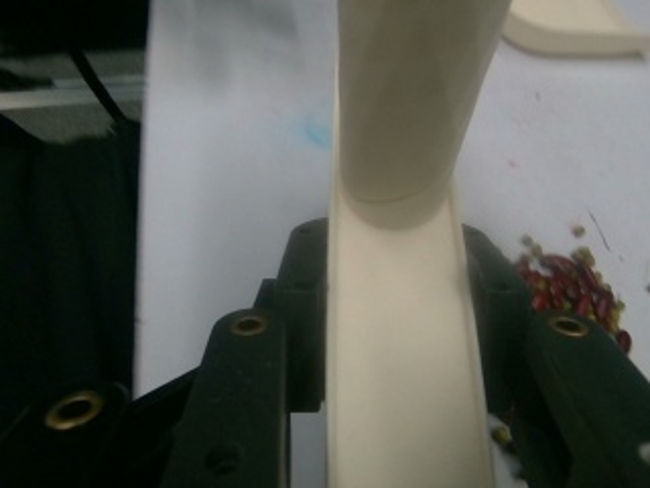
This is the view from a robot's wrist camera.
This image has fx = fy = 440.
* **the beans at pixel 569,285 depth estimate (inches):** 7
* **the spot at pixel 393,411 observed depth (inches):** 3
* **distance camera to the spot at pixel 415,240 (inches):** 4
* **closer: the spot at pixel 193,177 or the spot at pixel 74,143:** spot at pixel 193,177
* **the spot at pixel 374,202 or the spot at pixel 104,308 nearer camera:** spot at pixel 374,202
